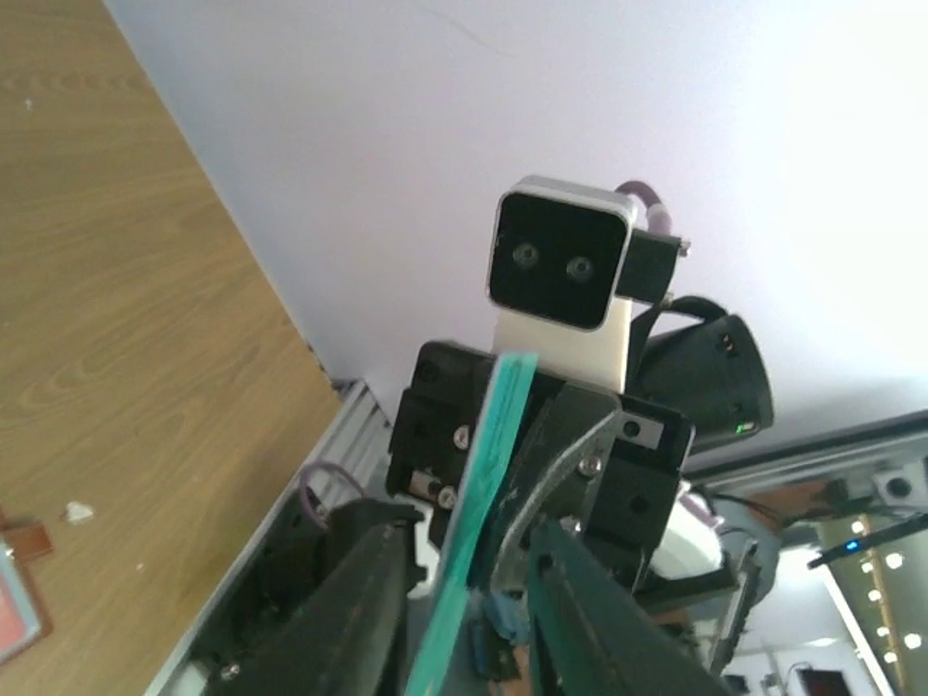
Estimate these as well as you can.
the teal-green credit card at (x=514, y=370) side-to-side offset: right 0.4 in
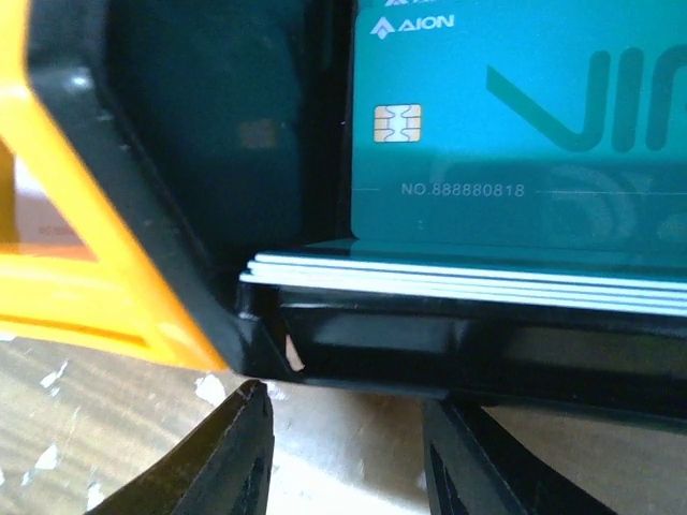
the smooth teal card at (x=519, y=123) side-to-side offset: right 1.3 in
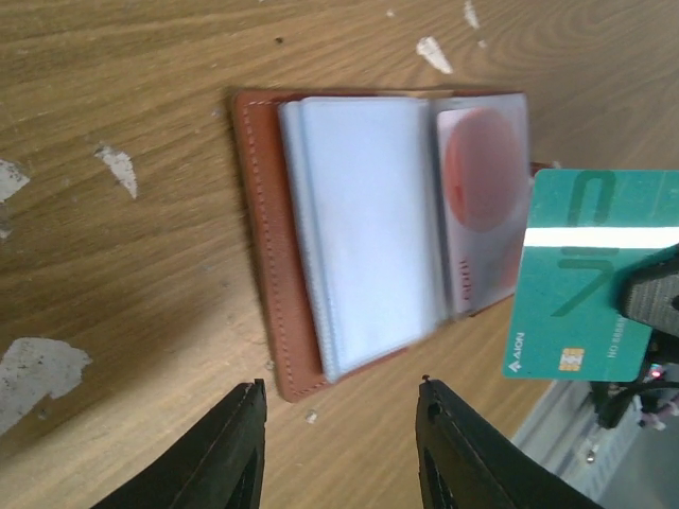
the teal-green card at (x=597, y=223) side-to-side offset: right 3.6 in
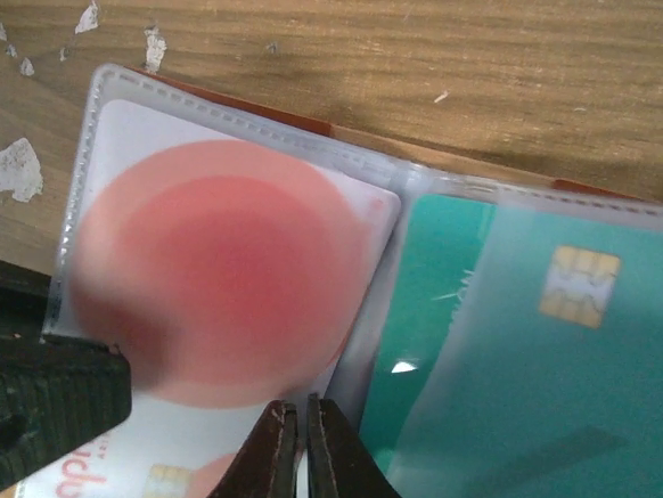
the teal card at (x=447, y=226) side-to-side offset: right 1.0 in
